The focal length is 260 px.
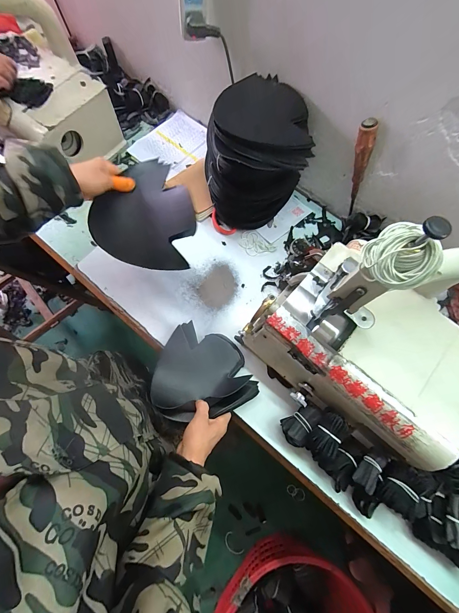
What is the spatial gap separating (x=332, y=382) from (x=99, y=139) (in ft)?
2.530

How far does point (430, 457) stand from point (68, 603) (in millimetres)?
476

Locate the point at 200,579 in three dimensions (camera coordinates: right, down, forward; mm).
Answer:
(-122, 1114, 1032)

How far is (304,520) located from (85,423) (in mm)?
1236

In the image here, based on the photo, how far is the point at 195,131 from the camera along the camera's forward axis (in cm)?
76.0

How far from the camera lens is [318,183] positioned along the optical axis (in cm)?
68.7

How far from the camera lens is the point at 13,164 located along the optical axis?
34.1cm

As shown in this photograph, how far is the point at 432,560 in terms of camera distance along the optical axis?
1.530 ft

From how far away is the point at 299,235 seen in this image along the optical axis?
67.3 centimetres

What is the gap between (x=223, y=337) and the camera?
567mm

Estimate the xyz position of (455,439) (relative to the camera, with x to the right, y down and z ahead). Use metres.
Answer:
(0.332, 0.197, 0.400)

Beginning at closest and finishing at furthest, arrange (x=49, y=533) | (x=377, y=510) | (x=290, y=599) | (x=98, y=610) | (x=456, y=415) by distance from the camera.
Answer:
(x=49, y=533) < (x=98, y=610) < (x=456, y=415) < (x=377, y=510) < (x=290, y=599)

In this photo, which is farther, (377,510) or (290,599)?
(290,599)

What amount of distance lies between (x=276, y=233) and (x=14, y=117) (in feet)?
2.066

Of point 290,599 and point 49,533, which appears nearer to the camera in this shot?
point 49,533

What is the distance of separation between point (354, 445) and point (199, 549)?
316 millimetres

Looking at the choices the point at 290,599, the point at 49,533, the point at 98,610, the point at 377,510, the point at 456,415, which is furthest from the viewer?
the point at 290,599

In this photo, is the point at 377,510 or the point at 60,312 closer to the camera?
the point at 377,510

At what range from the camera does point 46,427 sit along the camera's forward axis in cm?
24.8

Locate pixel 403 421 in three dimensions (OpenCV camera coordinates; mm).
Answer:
(263, 176, 409)

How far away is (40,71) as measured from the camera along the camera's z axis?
0.597 metres

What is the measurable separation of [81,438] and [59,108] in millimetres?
685

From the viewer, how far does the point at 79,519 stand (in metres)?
0.209
